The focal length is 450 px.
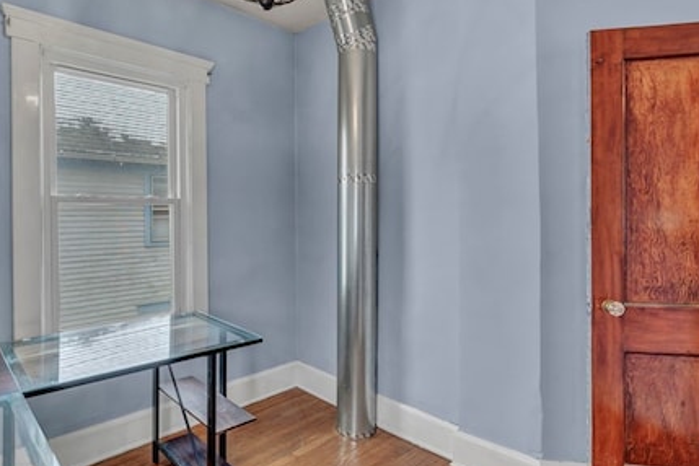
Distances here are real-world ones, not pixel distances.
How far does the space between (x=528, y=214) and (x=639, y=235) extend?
1.52 feet

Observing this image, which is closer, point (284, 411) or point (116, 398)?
point (116, 398)

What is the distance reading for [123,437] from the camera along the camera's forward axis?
2475 millimetres

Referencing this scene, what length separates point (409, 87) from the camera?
9.15 feet

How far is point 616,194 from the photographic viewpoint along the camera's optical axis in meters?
2.20

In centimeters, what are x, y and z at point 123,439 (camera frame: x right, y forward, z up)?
(-128, 248, -115)

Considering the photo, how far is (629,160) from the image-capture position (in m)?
2.21

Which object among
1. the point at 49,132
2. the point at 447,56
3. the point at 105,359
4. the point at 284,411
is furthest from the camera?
the point at 284,411

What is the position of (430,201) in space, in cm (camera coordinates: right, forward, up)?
(46, 274, 19)

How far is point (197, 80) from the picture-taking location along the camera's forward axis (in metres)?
2.74

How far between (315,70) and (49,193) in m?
1.95

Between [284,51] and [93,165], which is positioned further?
[284,51]

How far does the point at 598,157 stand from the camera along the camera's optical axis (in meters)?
2.20

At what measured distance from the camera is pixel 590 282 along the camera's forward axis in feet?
7.39

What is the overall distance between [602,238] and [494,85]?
2.93ft

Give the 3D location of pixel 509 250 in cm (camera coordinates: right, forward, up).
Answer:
(78, 238, -8)

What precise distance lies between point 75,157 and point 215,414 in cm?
152

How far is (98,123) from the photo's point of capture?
2364mm

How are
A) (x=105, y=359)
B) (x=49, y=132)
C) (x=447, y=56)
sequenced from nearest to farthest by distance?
1. (x=105, y=359)
2. (x=49, y=132)
3. (x=447, y=56)

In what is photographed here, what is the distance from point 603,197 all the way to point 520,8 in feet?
3.23

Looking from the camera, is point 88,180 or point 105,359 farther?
point 88,180

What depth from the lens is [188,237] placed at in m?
2.77

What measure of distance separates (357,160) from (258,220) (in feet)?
2.92
